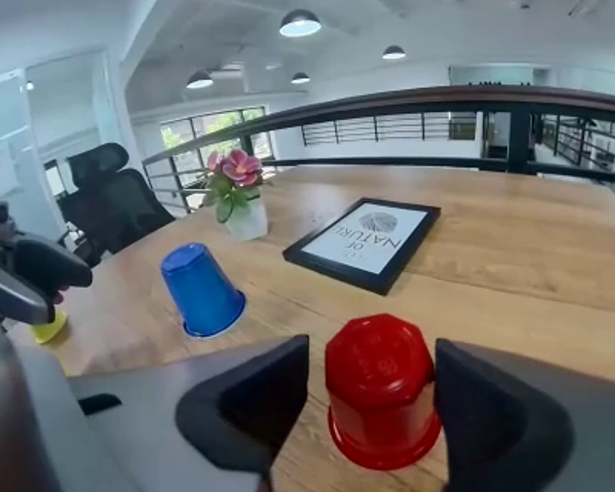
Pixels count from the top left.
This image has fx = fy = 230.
Does the camera see the blue cup @ (200, 291) from a shorter distance than the red cup @ (378, 414)?
nope
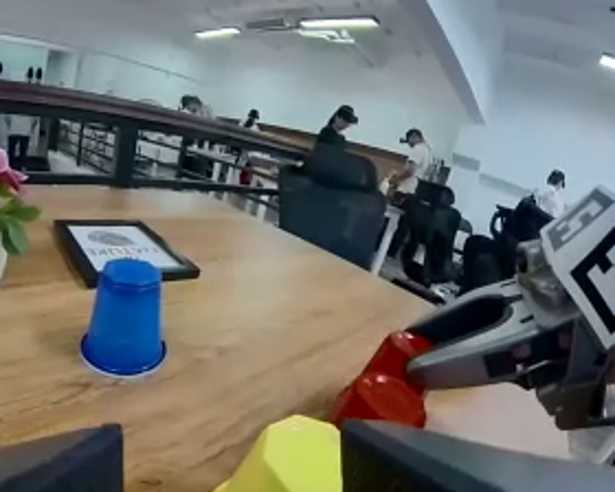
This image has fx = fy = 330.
Does the camera see the point at (209, 214) from a shorter distance than the point at (464, 174)?
yep
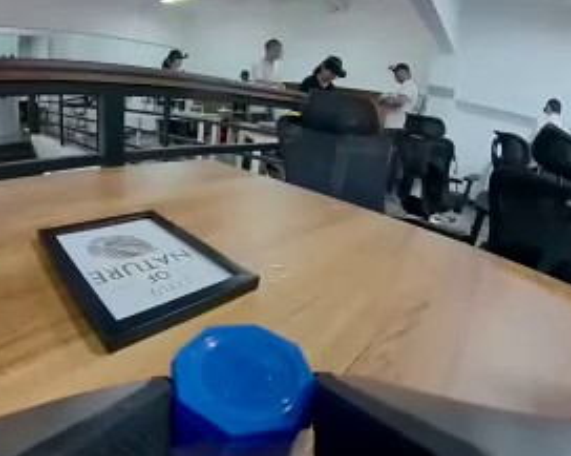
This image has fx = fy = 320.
Does the camera see the blue cup @ (236, 436) from a shorter distance than the point at (171, 215)?
yep
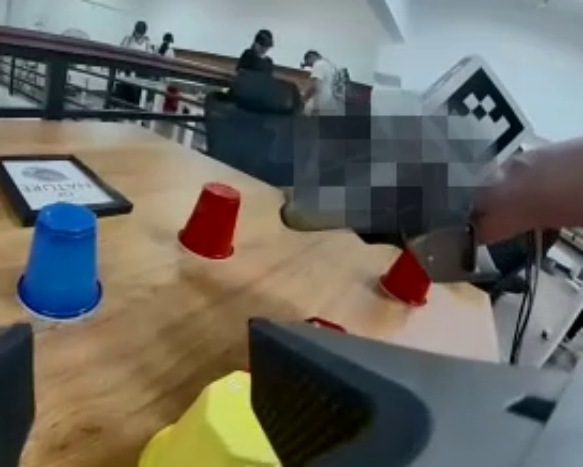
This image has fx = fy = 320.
Does the camera see the point at (144, 11) from a shorter distance than the point at (292, 341)?
nope
